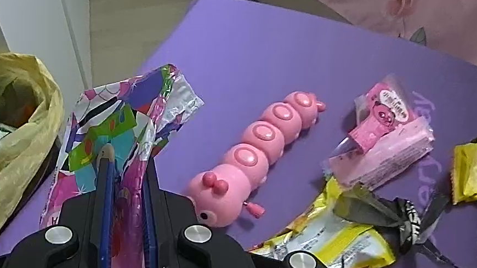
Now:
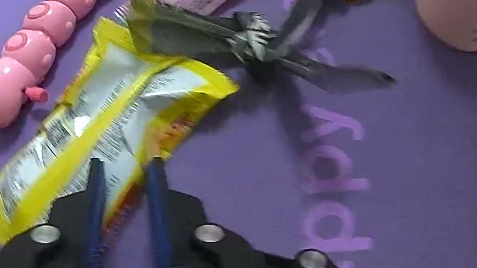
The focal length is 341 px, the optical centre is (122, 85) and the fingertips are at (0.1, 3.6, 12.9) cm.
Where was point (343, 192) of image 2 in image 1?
out of view
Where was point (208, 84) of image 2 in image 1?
[385, 252]
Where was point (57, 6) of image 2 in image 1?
[278, 134]
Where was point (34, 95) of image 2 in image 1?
[255, 210]
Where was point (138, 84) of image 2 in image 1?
[347, 238]
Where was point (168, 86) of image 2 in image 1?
[368, 247]
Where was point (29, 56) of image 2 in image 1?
[256, 175]
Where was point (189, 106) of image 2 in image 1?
[372, 263]
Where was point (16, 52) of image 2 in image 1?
[247, 168]
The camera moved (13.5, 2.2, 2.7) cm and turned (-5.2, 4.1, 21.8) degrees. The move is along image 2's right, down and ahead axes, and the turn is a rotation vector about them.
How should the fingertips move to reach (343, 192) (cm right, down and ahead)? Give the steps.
Same point in image 1: out of view, so can't triangulate
Depth by eye ≈ 10.2 cm
Right of the camera ≈ 8.2 cm
Down from the camera ≈ 3.9 cm
From the fingertips = (right, down, depth) - fingertips = (8.2, 3.9, 10.2) - (0.1, 3.6, 12.9) = (8.1, 0.3, -2.7) cm
Between the fingers? no
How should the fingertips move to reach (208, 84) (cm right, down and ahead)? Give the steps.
Same point in image 1: (385, 252)
Lens distortion: too large to triangulate
Depth by eye ≈ 13.6 cm
Right of the camera = (x - centre x) × depth / focal length = (208 - 122) × 13.6 / 341 = 3.4 cm
Down from the camera = (y - centre y) × depth / focal length = (84 - 85) × 13.6 / 341 = 0.0 cm
From the fingertips = (right, down, depth) - fingertips = (3.4, 0.0, 13.6) - (0.1, 3.6, 12.9) = (3.3, -3.6, 0.7) cm
Between the fingers? no
